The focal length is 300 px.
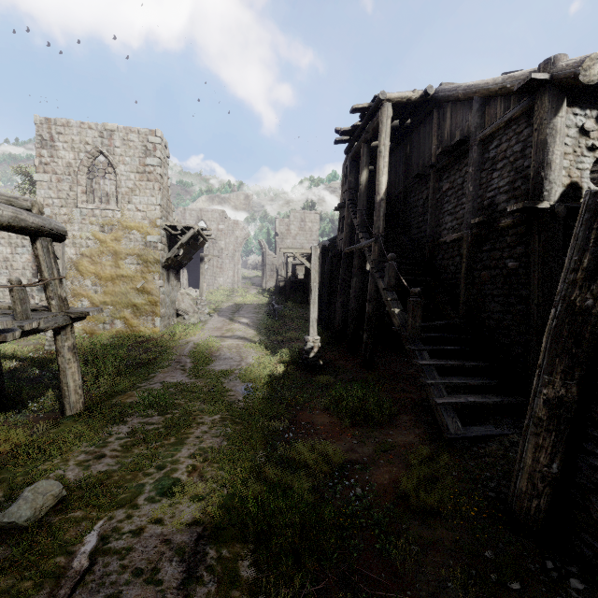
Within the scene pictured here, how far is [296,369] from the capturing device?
454 inches

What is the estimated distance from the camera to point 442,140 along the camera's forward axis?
1130 centimetres

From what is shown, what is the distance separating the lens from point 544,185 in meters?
6.74

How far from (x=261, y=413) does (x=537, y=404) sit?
18.6 ft

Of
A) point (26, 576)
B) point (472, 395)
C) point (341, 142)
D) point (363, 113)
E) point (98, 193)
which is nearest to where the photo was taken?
point (26, 576)

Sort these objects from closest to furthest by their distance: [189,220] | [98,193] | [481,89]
1. [481,89]
2. [98,193]
3. [189,220]

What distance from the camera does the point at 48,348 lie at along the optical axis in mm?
14250

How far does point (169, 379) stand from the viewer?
985 centimetres

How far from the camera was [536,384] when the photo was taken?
407 cm

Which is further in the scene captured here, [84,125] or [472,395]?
[84,125]

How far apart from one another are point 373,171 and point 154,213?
42.8 ft

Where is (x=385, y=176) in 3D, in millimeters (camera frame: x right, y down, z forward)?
(3342, -4751, 11562)

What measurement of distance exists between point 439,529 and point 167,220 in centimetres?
1933

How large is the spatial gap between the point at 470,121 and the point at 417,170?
8.85ft

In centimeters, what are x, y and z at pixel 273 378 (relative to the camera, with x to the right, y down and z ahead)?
(-88, 274, 1025)

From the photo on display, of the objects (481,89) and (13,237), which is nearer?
(481,89)

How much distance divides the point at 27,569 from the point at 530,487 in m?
6.36

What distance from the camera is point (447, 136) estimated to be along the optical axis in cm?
1097

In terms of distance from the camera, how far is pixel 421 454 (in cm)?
590

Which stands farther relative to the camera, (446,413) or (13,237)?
(13,237)

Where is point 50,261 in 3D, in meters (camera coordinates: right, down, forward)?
(-6.04, -0.92, 7.28)

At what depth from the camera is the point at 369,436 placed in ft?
22.4

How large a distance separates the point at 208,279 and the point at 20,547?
34.8 m
